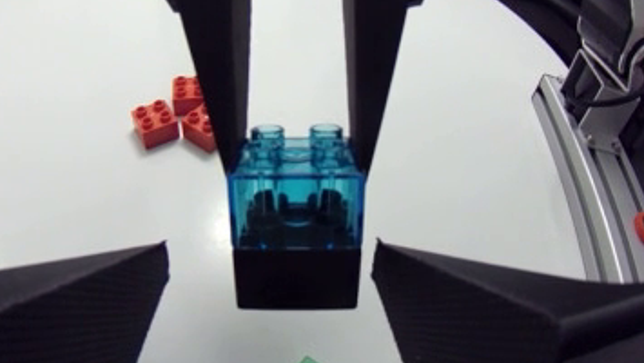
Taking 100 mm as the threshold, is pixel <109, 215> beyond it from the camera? Yes.
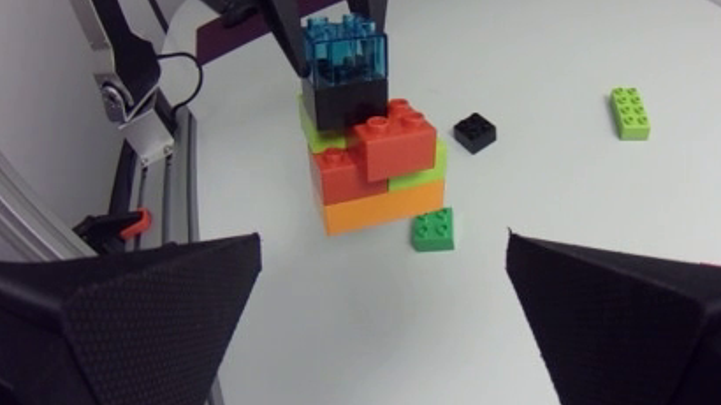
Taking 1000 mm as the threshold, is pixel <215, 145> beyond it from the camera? No.
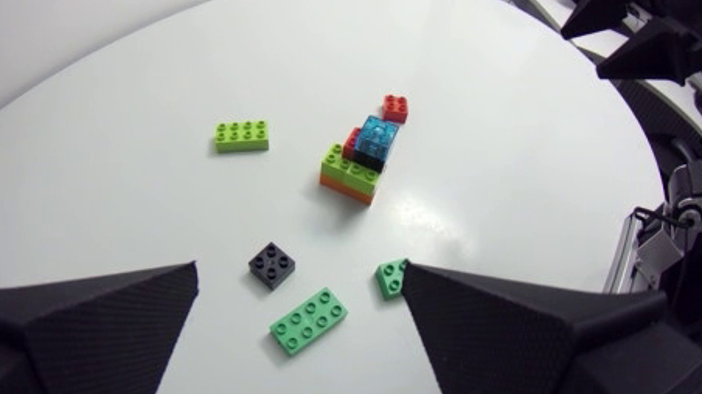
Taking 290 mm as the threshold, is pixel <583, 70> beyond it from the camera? Yes.
